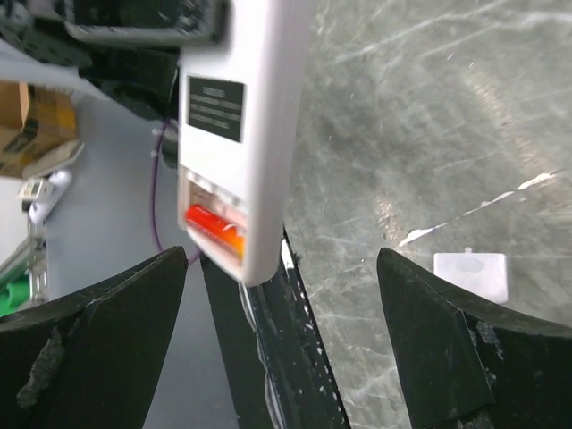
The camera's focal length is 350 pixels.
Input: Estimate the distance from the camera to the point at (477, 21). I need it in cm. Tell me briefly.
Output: 28.4 centimeters from the camera.
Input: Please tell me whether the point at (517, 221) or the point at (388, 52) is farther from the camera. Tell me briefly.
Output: The more distant is the point at (388, 52).
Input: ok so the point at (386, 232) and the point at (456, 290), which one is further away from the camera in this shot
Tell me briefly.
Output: The more distant is the point at (386, 232).
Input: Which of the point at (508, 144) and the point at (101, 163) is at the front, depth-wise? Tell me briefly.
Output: The point at (508, 144) is nearer the lens.
